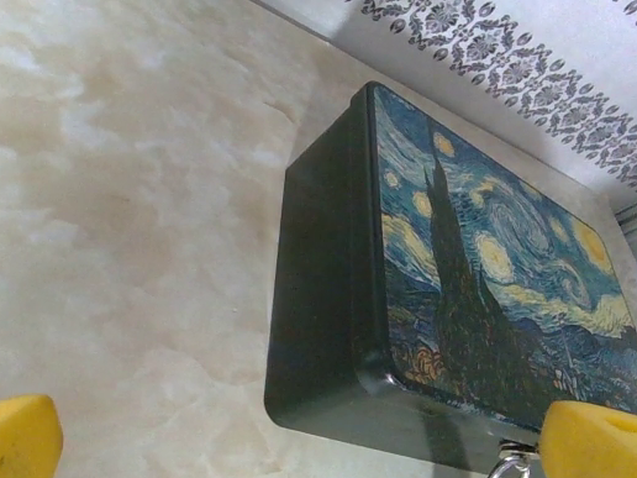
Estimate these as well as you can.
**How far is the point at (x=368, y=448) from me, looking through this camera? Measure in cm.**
26.3 cm

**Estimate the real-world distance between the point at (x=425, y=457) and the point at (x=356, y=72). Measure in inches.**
12.9 in

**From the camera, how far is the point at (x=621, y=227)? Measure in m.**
0.771 m

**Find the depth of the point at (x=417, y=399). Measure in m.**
0.184 m

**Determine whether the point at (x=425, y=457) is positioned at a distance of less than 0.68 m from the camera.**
Yep

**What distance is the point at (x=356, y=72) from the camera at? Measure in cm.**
45.0 cm

